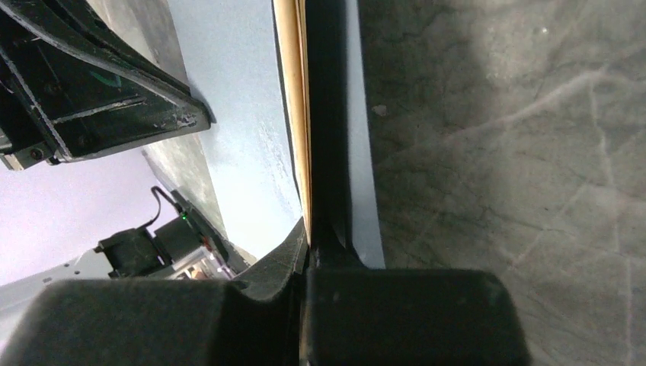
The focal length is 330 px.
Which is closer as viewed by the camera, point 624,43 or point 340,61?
point 624,43

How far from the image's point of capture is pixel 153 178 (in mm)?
780

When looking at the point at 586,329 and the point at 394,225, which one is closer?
the point at 586,329

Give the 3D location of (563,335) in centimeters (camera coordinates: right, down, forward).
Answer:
(5.6, 3.7, 7.8)

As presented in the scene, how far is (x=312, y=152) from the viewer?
0.117 m

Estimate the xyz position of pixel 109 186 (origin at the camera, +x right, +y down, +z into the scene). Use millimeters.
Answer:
(-482, 11, 719)

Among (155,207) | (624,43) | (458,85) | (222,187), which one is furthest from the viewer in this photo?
(155,207)

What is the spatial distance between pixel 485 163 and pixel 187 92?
166 mm

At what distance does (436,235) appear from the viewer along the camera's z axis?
95 millimetres

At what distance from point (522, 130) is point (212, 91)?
0.147 metres

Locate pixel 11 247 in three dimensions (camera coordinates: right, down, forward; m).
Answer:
(-0.616, 0.128, 0.635)

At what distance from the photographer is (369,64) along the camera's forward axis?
0.081 m

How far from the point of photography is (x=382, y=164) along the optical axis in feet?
0.322

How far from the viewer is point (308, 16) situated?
3.46 inches

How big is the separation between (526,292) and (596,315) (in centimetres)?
1.4

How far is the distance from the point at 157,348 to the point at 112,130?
194 mm

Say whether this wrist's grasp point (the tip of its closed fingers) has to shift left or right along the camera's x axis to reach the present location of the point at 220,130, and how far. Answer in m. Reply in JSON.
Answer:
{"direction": "left", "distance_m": 0.055}

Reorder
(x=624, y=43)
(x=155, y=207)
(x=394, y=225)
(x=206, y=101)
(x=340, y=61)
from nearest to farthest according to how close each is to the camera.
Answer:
(x=624, y=43)
(x=340, y=61)
(x=394, y=225)
(x=206, y=101)
(x=155, y=207)

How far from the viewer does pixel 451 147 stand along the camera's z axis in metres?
0.075

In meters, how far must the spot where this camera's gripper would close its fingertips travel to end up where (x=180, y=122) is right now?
0.098

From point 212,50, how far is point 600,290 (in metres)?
0.155

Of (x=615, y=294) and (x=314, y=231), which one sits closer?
(x=615, y=294)

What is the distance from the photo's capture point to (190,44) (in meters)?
0.159

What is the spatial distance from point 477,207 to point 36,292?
20.35 inches

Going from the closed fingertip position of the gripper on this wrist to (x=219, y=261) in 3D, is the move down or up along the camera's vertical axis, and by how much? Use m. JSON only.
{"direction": "down", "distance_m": 0.109}

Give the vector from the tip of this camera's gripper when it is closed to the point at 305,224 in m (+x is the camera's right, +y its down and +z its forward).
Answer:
(-0.002, -0.004, -0.034)

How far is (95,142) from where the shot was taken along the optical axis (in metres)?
0.188
